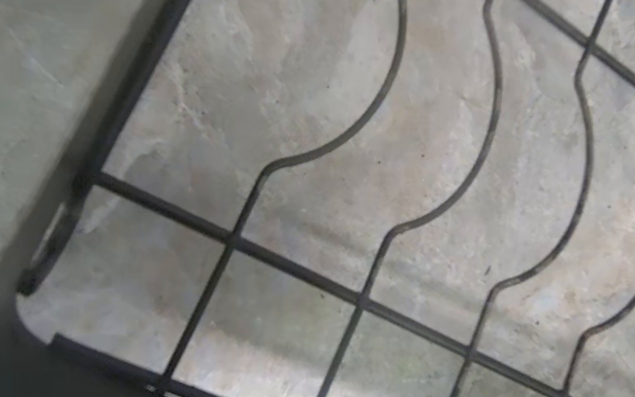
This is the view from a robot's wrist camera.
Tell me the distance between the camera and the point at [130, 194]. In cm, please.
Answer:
roughly 14.2 cm
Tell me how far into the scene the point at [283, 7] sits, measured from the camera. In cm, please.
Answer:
roughly 14.9 cm
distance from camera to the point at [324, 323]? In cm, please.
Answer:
roughly 16.0 cm
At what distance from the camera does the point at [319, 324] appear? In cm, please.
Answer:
roughly 16.0 cm
